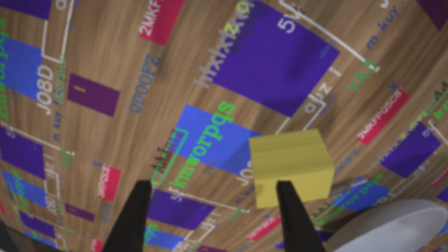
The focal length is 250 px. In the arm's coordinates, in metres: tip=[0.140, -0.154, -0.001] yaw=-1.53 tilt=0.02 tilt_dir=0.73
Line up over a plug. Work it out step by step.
Plug: pixel (343, 188)
Where the gripper would land: (215, 127)
Error right in the image ≈ 0.119 m
Error up in the image ≈ -0.063 m
Image right, in the arm's axes = (cos(yaw), sin(yaw)) = (cos(-1.53), sin(-1.53)) = (0.041, -0.999)
Image up, in the arm's axes = (-sin(yaw), cos(yaw)) = (0.999, 0.041)
Move = error right · image right + error up · image up = 0.119 · (0.041, -0.999) + (-0.063) · (0.999, 0.041) = (-0.058, -0.121) m
Target = tip + move = (0.140, -0.154) + (-0.058, -0.121) = (0.082, -0.275) m
Distance to move = √((-0.058)² + (-0.121)²) = 0.134 m
Lined up before the move (within 0.02 m)? 0.134 ≥ 0.02, so no
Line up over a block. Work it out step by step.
Block: pixel (291, 163)
Where the gripper would land: (215, 127)
Error right in the image ≈ 0.048 m
Error up in the image ≈ -0.004 m
Image right, in the arm's axes = (cos(yaw), sin(yaw)) = (cos(-1.53), sin(-1.53)) = (0.041, -0.999)
Image up, in the arm's axes = (-sin(yaw), cos(yaw)) = (0.999, 0.041)
Move = error right · image right + error up · image up = 0.048 · (0.041, -0.999) + (-0.004) · (0.999, 0.041) = (-0.002, -0.048) m
Target = tip + move = (0.140, -0.154) + (-0.002, -0.048) = (0.138, -0.202) m
Distance to move = √((-0.002)² + (-0.048)²) = 0.048 m
Lined up before the move (within 0.02 m)? 0.048 ≥ 0.02, so no
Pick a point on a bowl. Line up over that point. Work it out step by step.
Bowl: pixel (384, 239)
Where the gripper would land: (215, 127)
Error right in the image ≈ 0.250 m
Error up in the image ≈ -0.194 m
Image right, in the arm's axes = (cos(yaw), sin(yaw)) = (cos(-1.53), sin(-1.53)) = (0.041, -0.999)
Image up, in the arm's axes = (-sin(yaw), cos(yaw)) = (0.999, 0.041)
Move = error right · image right + error up · image up = 0.250 · (0.041, -0.999) + (-0.194) · (0.999, 0.041) = (-0.184, -0.258) m
Target = tip + move = (0.140, -0.154) + (-0.184, -0.258) = (-0.044, -0.412) m
Distance to move = √((-0.184)² + (-0.258)²) = 0.317 m
Lined up before the move (within 0.02 m)? 0.317 ≥ 0.02, so no
